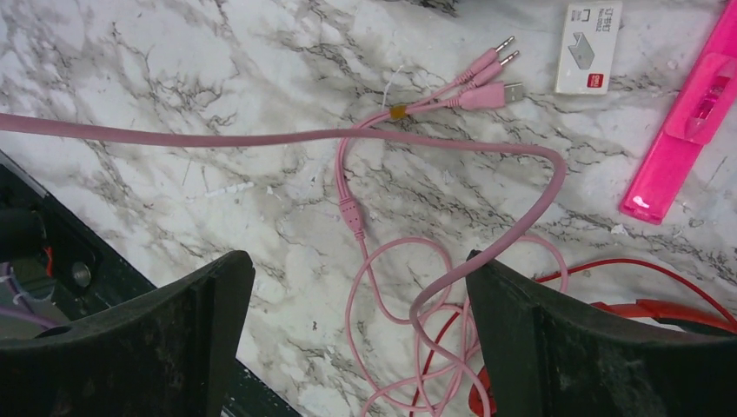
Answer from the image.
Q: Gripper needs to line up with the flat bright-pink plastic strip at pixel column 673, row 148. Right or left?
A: right
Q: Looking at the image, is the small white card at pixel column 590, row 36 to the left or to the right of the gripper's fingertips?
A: right
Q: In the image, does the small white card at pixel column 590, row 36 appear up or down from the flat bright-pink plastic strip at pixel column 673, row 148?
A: up
